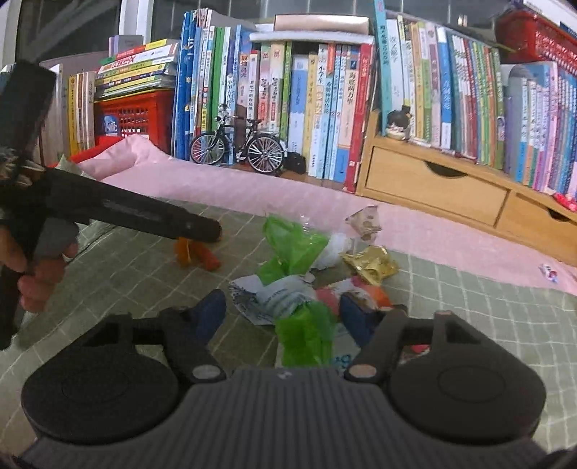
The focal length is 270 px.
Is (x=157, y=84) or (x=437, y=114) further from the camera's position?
(x=157, y=84)

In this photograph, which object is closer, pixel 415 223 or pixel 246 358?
pixel 246 358

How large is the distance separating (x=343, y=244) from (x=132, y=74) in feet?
1.726

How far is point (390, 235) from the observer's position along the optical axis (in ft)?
0.977

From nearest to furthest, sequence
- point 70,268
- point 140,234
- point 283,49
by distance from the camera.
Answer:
1. point 70,268
2. point 140,234
3. point 283,49

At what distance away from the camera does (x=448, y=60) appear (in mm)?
305

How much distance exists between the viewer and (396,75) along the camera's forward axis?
347 millimetres

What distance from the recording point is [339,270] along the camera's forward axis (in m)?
0.235

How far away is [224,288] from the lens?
0.205 metres

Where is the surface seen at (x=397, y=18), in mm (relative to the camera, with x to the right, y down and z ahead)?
(181, -341, 303)

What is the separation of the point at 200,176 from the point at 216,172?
30 millimetres

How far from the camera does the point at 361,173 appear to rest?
39.3 centimetres

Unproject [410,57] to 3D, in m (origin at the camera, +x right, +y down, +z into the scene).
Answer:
(0.198, -0.276, 0.329)

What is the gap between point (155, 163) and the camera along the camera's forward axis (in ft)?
1.472

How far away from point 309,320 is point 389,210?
0.273 meters

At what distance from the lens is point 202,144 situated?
0.457 m

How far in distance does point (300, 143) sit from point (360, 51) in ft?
0.619

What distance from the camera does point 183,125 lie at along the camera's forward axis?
0.453 metres

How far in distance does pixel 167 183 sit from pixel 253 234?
19.5cm

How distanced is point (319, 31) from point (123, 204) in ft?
1.252

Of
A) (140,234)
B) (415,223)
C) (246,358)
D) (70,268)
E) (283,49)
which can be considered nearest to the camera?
(246,358)

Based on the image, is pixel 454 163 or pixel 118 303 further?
pixel 454 163

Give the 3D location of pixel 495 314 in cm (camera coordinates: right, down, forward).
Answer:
(19.7, 7.9, 18.6)
